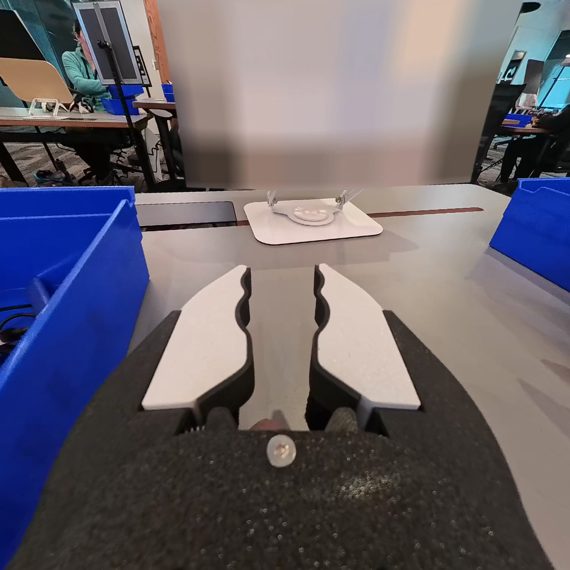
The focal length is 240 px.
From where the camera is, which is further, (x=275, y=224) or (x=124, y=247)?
(x=275, y=224)

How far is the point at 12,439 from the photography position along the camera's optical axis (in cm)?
8.5

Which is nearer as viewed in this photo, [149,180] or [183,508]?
[183,508]

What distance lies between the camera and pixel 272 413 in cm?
17.4

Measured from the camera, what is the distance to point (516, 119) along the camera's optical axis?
2.485 meters

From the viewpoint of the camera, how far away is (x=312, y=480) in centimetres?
4.5

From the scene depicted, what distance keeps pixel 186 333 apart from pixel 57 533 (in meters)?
0.049

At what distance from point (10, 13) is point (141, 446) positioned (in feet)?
7.937

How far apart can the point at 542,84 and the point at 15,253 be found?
6253mm

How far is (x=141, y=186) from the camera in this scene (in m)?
2.612

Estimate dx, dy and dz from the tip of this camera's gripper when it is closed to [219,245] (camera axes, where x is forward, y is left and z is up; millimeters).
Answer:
(209, 96, 48)

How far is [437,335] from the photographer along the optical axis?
0.789ft

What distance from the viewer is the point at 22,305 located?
0.237 meters

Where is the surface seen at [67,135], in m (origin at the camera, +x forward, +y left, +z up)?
(1.761, 1.604, 1.103)

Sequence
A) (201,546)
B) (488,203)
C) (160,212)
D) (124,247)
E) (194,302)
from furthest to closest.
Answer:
(488,203) > (160,212) > (124,247) > (194,302) > (201,546)

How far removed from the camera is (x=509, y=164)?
9.840 ft

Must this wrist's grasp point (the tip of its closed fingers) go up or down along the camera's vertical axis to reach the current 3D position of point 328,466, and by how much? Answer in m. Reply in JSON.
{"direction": "down", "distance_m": 0.045}

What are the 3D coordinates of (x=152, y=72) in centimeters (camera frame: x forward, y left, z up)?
(361.2, 200.2, 320.8)

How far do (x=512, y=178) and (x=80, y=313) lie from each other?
15.311 feet

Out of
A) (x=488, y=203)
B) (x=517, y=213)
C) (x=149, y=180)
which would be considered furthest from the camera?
(x=149, y=180)

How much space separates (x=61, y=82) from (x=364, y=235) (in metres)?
2.379

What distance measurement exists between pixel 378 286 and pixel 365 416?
25.4 cm

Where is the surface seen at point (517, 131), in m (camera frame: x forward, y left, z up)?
(2.426, -2.363, 1.562)

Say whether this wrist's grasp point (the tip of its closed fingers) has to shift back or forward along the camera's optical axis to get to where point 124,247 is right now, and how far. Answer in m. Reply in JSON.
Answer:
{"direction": "forward", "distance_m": 0.059}

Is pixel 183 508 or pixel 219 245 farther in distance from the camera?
pixel 219 245

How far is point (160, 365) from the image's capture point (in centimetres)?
7.1

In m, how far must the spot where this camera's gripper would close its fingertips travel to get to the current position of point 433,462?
0.109
